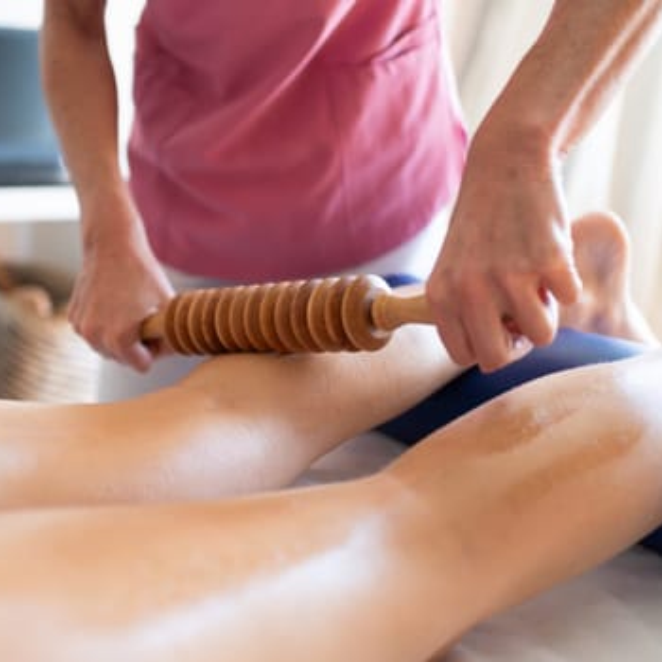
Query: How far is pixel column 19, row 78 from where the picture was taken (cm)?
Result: Around 268.0 cm.
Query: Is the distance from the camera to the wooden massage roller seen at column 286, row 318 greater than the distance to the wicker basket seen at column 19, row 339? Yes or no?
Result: No.
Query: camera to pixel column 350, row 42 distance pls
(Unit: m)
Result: Around 1.652 m.
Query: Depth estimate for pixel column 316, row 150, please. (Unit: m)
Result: Around 1.665 m.
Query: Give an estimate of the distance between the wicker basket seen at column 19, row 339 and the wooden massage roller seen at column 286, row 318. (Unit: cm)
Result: Around 114.6 cm.
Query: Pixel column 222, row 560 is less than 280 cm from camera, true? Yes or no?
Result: Yes.
